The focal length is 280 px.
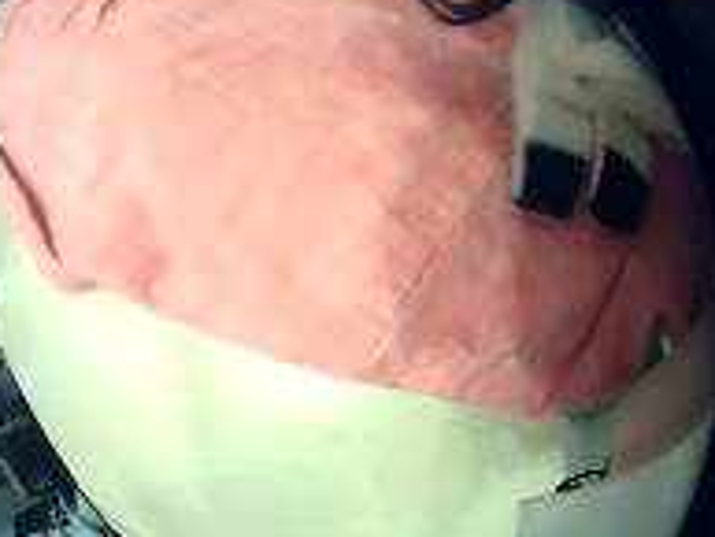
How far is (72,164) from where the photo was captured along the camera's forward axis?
0.315 feet

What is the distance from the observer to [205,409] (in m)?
0.107

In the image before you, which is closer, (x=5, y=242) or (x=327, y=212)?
(x=327, y=212)

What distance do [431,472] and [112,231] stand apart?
7.13 inches

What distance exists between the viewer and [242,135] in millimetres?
90

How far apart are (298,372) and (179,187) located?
88 millimetres

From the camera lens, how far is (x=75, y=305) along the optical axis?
0.356 ft

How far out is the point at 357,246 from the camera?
0.092 m

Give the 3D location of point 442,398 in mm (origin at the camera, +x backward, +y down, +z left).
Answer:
(-90, 40, -31)

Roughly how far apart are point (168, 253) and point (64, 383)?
0.594 feet

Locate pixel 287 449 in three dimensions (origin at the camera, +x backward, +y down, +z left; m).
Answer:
(-0.104, 0.080, 0.025)

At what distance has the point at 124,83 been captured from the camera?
0.088 meters

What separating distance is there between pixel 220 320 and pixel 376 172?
0.078 metres

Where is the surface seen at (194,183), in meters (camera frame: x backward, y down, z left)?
(-0.094, -0.036, 0.059)

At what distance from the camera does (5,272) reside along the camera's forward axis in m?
0.117

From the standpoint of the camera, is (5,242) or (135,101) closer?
(135,101)

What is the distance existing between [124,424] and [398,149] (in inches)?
8.44

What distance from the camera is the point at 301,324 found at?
95mm

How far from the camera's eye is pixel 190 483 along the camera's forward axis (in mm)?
117
